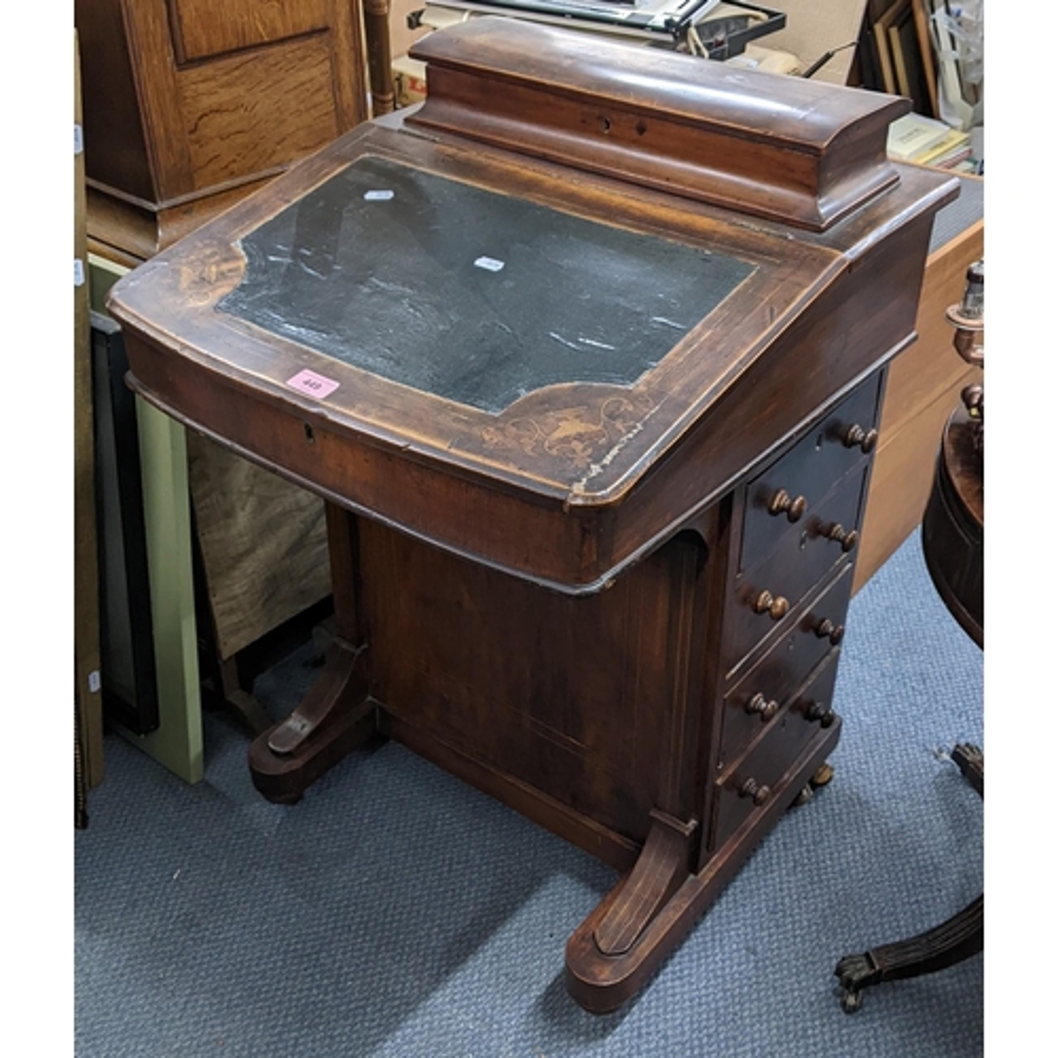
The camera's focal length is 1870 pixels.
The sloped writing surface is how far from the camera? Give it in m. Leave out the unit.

1.67

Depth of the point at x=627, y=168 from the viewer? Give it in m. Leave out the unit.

1.76

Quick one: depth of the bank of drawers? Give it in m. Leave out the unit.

1.94

